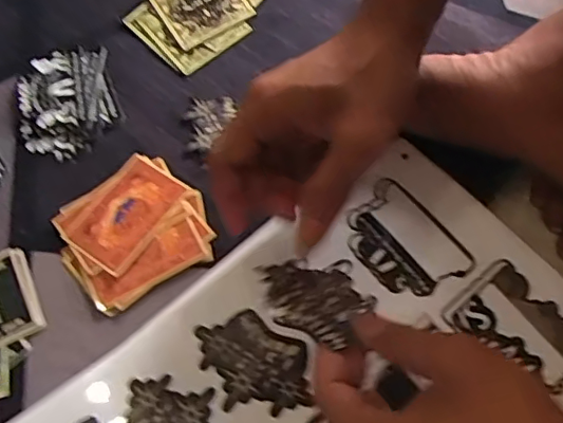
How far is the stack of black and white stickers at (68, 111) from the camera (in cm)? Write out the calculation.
Endpoints: (63, 50), (63, 162)
True size ≈ 8.6 cm
Size in the image = 162 - 50 = 112 px
Focal length ≈ 590 px
Depth = focal length * true size / size in the image = 590 * 8.6 / 112 = 45.3 cm
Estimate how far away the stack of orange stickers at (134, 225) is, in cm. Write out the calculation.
Endpoints: (76, 280), (197, 190)
True size ≈ 10.6 cm
Size in the image = sqrt((197 - 76)^2 + (280 - 190)^2) = 151 px
Depth = focal length * true size / size in the image = 590 * 10.6 / 151 = 41.4 cm
